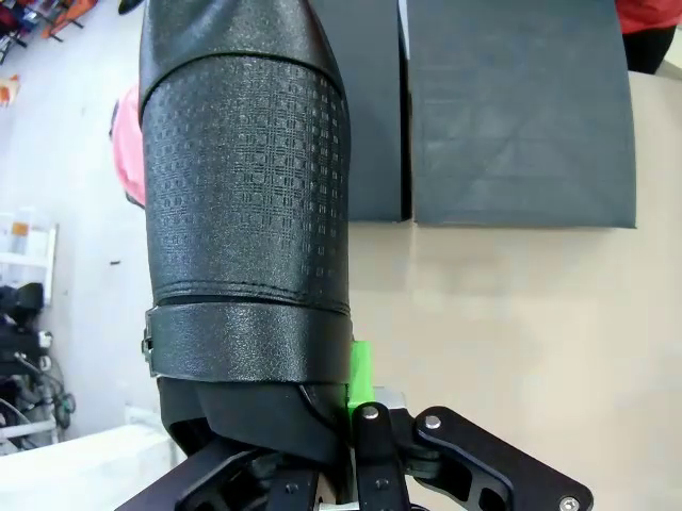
Input: Compute the depth of the black textured shoe located at (245, 192) in camera coordinates.
[A] 9.8 cm [B] 17.0 cm
Output: [A] 9.8 cm
Input: how far between the stand located at (516, 116) and the black textured shoe located at (245, 192)
[A] 3.1 cm [B] 14.0 cm [C] 6.6 cm [D] 29.6 cm
Output: [D] 29.6 cm
Input: Say the depth of pixel (65, 218).
[A] 84.4 cm [B] 128.3 cm [C] 195.1 cm [D] 55.5 cm
Output: [C] 195.1 cm
Input: how far away is pixel (65, 218) from pixel (627, 431)
[A] 155.1 cm [B] 265.0 cm
Output: [B] 265.0 cm
Input: Give me the range from the camera to the stand located at (516, 116).
[A] 15.2 cm [B] 122.7 cm [C] 61.2 cm [D] 30.5 cm
Output: [D] 30.5 cm
